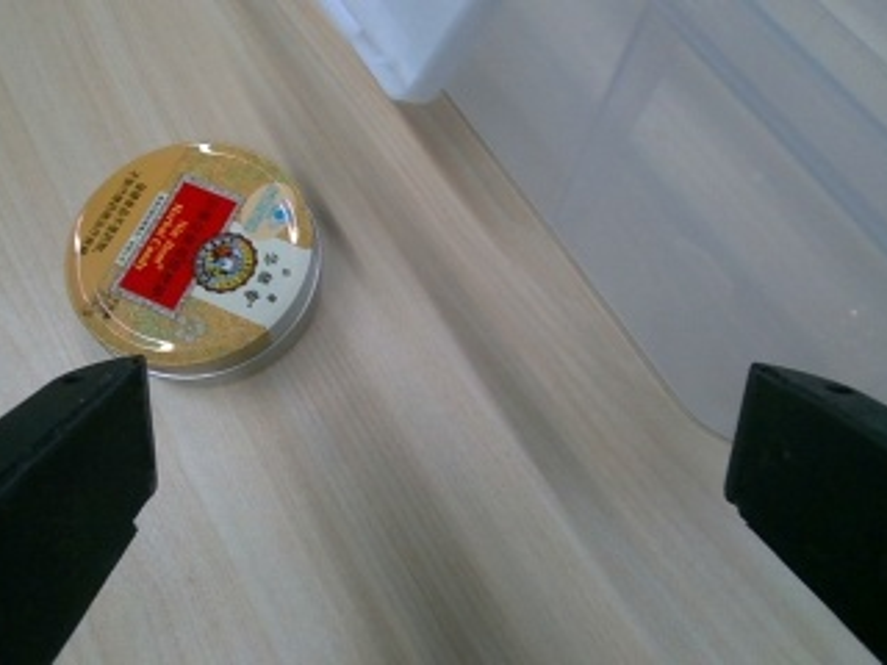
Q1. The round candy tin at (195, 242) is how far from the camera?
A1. 16.9 cm.

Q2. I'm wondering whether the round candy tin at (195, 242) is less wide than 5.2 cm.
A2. No.

